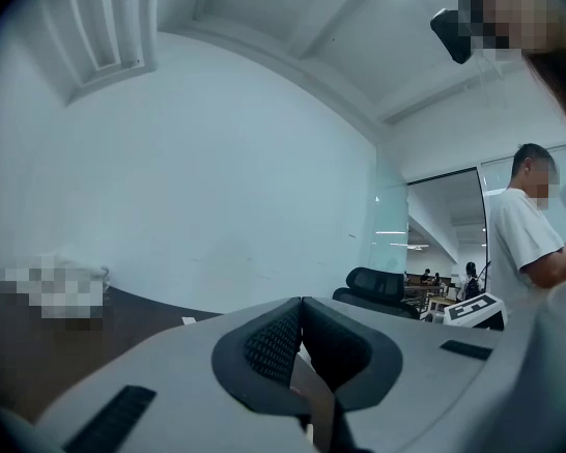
Farther one, the spot at pixel (269, 98) or the spot at pixel (392, 217)?
spot at pixel (392, 217)
how far past the spot at pixel (232, 300) is the spot at pixel (439, 259), depth-wise
Use centimetres. Leave out the unit.
297.8
Give me the range from the camera to the spot at pixel (399, 228). Use centimetres. Leave out the unit.
167.8
Let me know the depth of the spot at pixel (283, 116). Use centimetres. Leave out the unit.
112.4
Camera-to-spot at pixel (259, 144) range, in centimetres? Leave out the unit.
102.1
